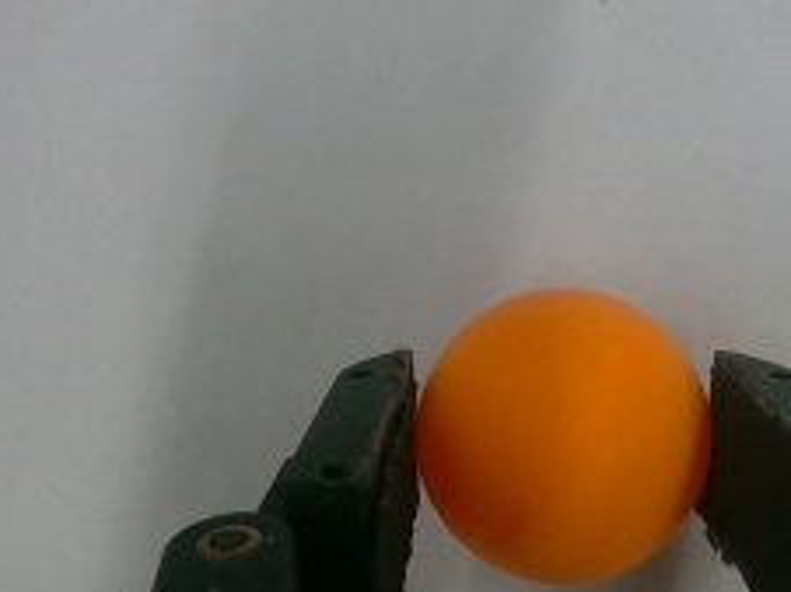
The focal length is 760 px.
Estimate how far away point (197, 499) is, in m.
0.157
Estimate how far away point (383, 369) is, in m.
0.099
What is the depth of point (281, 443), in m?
0.153
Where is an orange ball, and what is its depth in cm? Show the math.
Position in the image: (561, 432)
Edges: (563, 292), (563, 583)
Size in pixels = 583 − 292 = 291 px
True size ≈ 3.5 cm
Distance from the camera = focal length × true size / size in pixels = 760 × 3.5 / 291 = 9.1 cm
